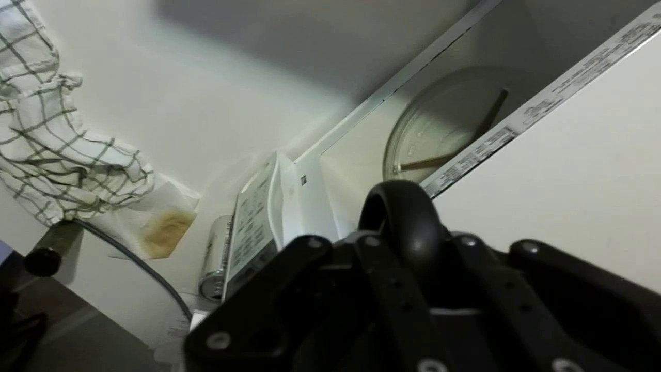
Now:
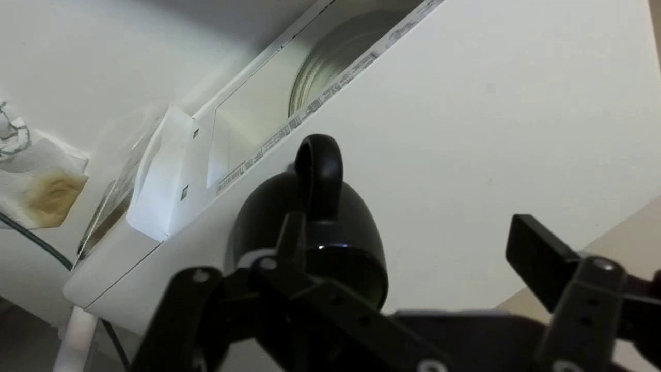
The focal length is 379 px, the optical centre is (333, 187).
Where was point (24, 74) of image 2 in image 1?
[156, 126]
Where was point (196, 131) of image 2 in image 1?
[303, 177]
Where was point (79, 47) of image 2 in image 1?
[203, 102]
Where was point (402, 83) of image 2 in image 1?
[538, 156]
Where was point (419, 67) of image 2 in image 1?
[556, 142]
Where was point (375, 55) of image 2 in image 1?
[511, 129]
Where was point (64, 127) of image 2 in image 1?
[183, 171]
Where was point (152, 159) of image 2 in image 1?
[280, 210]
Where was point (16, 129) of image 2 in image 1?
[145, 173]
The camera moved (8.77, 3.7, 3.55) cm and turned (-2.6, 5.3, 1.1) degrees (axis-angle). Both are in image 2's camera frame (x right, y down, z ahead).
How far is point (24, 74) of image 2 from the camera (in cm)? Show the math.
Match in image 1: (156, 126)
Lens distortion: small
With the camera's turn undone = (156, 126) rotated by (2.6, -5.3, -1.1) degrees = (108, 109)
Shift in x = 108 - 24 = 84 px
Pixels from centre = 108 - 333 = -225 px
Depth = (focal length · move right - pixels from centre · move ahead) / shift = (379 · 8.77 - (-225) · 3.55) / 84 = (3323.83 - (-798.75)) / 84 = 4122.58 / 84 = 49.1 cm
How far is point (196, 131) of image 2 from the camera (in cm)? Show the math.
Match in image 1: (303, 177)
Lens distortion: small
With the camera's turn undone = (303, 177) rotated by (2.6, -5.3, -1.1) degrees = (267, 160)
Shift in x = 267 - 196 = 71 px
Pixels from centre = 267 - 333 = -66 px
Depth = (focal length · move right - pixels from centre · move ahead) / shift = (379 · 8.77 - (-66) · 3.55) / 71 = (3323.83 - (-234.3)) / 71 = 3558.13 / 71 = 50.1 cm
